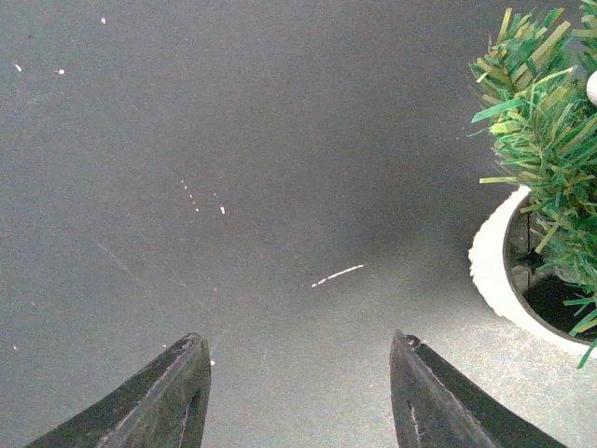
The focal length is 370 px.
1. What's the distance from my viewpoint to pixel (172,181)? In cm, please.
29.3cm.
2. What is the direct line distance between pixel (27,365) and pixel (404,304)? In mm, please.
292mm.
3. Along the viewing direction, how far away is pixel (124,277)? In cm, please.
28.5cm.
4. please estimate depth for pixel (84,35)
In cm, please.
31.8cm.
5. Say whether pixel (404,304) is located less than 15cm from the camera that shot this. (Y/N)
N.
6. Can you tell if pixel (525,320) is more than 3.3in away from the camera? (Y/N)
Y.
